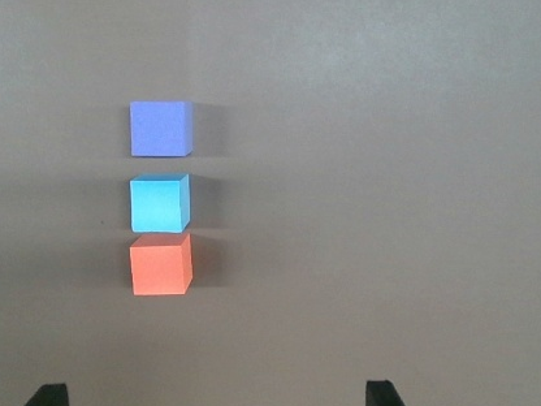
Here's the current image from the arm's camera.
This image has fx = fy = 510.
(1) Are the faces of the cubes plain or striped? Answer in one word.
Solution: Plain
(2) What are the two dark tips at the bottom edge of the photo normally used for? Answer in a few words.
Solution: Gripping and picking up objects
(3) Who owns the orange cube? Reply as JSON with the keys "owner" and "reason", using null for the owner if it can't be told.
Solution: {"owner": null, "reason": "The photo doesn't show who owns the cube."}
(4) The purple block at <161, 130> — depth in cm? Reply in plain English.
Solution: I'd say 55.4 centimetres.
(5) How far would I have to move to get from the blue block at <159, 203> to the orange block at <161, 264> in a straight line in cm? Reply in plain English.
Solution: About 7.4 centimetres apart.
